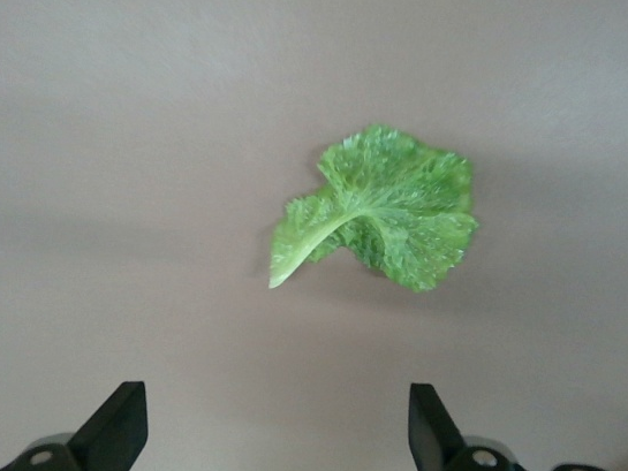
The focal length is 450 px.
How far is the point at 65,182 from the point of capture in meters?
0.36

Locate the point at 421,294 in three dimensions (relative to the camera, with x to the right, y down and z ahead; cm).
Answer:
(9.0, 4.9, 37.7)

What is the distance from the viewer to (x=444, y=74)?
1.078 ft

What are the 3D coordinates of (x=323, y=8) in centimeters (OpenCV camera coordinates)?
(0.6, -16.2, 31.8)

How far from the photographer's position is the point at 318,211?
1.129 feet

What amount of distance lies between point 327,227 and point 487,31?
0.18m

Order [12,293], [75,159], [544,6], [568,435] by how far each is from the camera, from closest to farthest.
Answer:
[544,6] < [75,159] < [12,293] < [568,435]

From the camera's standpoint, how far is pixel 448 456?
113mm

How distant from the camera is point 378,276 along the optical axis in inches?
14.70

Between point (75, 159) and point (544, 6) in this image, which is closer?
point (544, 6)

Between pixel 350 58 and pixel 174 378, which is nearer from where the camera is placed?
pixel 350 58

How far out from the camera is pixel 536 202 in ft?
1.16

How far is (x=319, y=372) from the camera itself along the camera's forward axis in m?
0.40

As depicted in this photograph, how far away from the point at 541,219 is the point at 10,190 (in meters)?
0.43

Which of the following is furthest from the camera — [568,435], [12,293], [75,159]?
[568,435]

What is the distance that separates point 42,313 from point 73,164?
141mm

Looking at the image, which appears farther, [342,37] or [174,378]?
[174,378]

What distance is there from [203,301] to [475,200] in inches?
9.42

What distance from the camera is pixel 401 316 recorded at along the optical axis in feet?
1.26

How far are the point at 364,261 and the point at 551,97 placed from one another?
0.18 metres

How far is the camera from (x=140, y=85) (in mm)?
335

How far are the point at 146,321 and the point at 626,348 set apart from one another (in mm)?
418

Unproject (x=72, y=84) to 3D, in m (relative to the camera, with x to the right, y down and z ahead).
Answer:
(-0.184, -0.115, 0.335)
